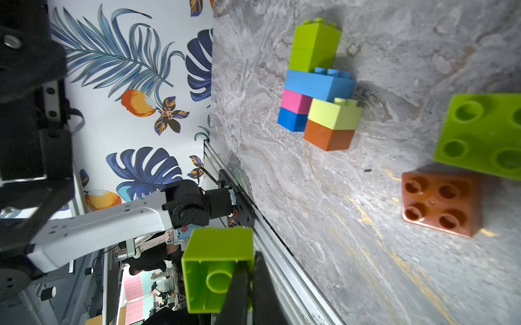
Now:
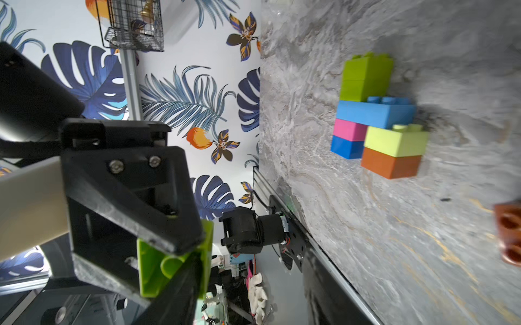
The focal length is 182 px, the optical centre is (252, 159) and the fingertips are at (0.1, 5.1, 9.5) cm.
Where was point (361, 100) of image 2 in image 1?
[309, 71]
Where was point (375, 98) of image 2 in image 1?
[321, 69]
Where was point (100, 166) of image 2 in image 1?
out of view
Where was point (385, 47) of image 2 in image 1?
[335, 18]
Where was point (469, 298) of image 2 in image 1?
[374, 250]
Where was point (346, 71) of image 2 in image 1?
[297, 37]
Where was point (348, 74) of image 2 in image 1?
[299, 41]
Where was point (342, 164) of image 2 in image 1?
[288, 138]
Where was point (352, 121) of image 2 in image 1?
[299, 92]
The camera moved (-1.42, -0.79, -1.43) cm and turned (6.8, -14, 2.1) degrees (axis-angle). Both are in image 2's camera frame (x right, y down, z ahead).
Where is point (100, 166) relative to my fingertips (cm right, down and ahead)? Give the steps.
In image 1: out of view, so can't triangulate
Depth by eye ≈ 9.6 cm
Right of the camera = (x − centre x) × depth / focal length = (100 − 252) × 9.6 / 182 = -8.0 cm
Down from the camera = (y − centre y) × depth / focal length = (166 − 159) × 9.6 / 182 = 0.4 cm
From the fingertips = (right, down, depth) − fingertips = (-8.0, 0.4, 9.6) − (0.1, 5.1, 9.5) = (-8.1, -4.7, 0.1) cm
Between the fingers? no
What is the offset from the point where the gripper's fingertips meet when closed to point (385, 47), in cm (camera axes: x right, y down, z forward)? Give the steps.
In image 1: (335, 18)
Lens distortion: small
Corrected for the turn = (335, 18) rotated by (-6.8, 14, -2.1) degrees = (380, 29)
Disparity in y = 29 − 47 = -18 px
Pixels from centre = 29 − 159 = -130 px
Depth = (focal length × move down − pixels from centre × move ahead) / disparity = (182 × (-0.79) − (-130) × (-1.43)) / (-18) = (-143.78 − 185.9) / (-18) = -329.68 / (-18) = 18.3 cm
Right of the camera ≈ 13.4 cm
Down from the camera ≈ -10.5 cm
From the fingertips = (right, down, depth) − fingertips = (13.4, -10.5, 18.3) − (0.1, 5.1, 9.5) = (13.3, -15.6, 8.8) cm
Between the fingers? no
